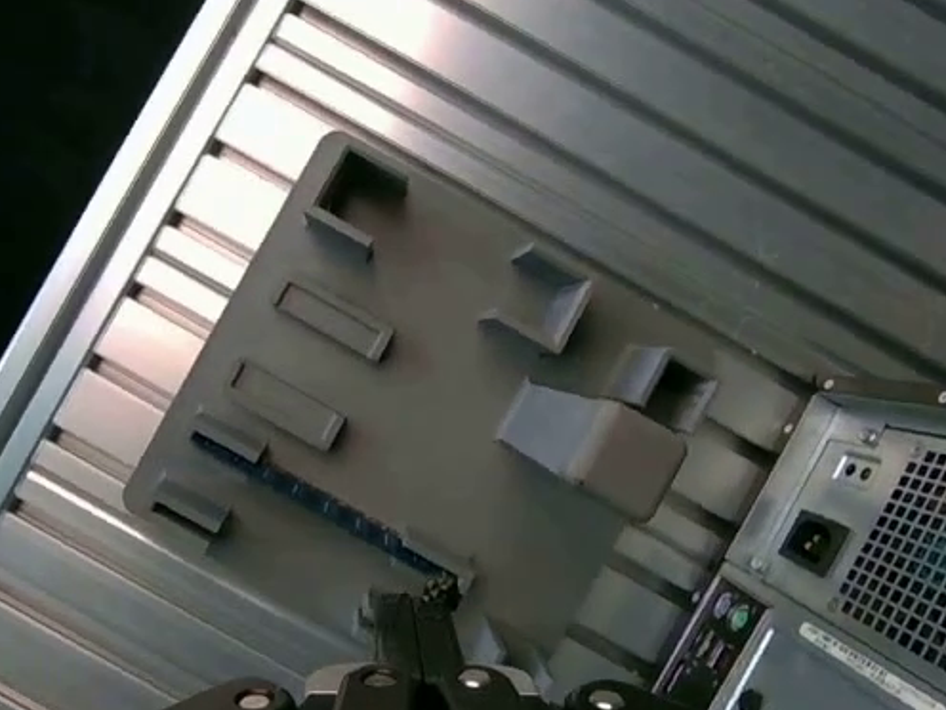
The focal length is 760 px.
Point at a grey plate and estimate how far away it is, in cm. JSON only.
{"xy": [424, 397], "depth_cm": 36.0}
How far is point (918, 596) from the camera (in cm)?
26.4
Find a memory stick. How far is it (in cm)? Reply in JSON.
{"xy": [311, 493], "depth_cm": 34.9}
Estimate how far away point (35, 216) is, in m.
1.18
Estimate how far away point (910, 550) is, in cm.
28.2
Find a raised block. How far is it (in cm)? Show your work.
Location: (590, 436)
Opposite edges: (568, 483), (613, 402)
Span in the image = sqrt((613 - 568)**2 + (483 - 402)**2) = 93 px
Real span ~ 2.8 cm
Depth = focal length * real span / span in the image = 760 * 2.8 / 93 = 22.9 cm
